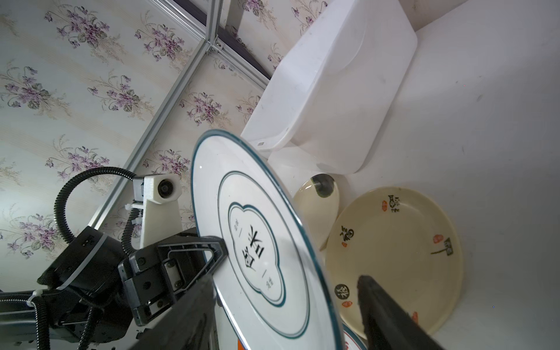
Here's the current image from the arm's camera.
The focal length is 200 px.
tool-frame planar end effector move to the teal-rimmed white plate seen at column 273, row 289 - 0.006 m to the left, 0.039 m down
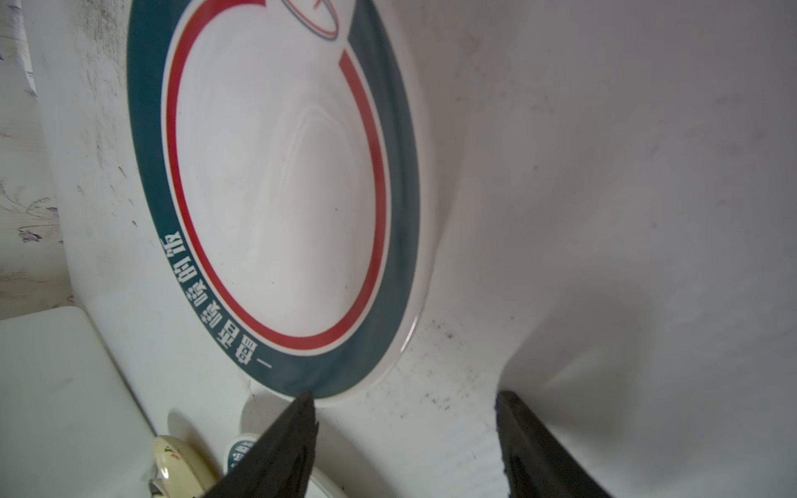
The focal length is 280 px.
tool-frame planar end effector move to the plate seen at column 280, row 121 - 0.046 m to the left, 0.079 m up
